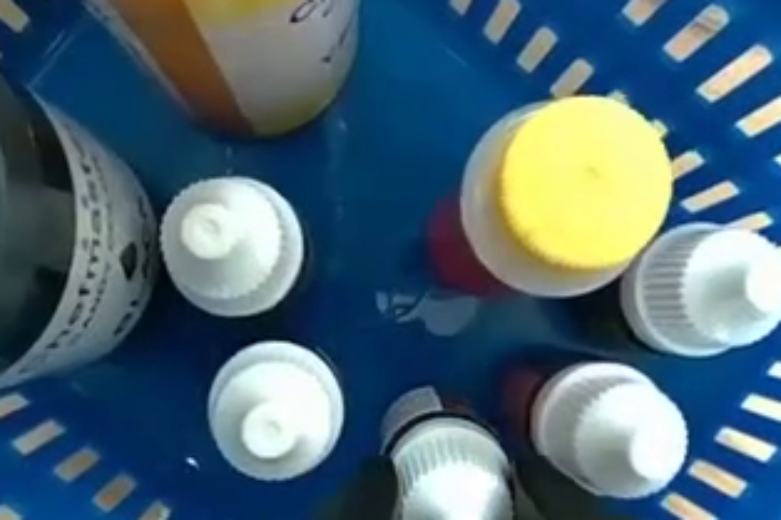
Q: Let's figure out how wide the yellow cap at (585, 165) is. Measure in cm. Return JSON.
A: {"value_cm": 1.6}
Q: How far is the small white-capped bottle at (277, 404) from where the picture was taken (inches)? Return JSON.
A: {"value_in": 3.7}
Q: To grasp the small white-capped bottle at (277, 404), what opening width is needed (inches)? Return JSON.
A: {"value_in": 0.6}
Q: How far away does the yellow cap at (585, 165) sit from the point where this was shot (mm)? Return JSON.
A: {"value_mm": 72}
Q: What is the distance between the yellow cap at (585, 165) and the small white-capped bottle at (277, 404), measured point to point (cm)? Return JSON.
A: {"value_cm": 4.4}
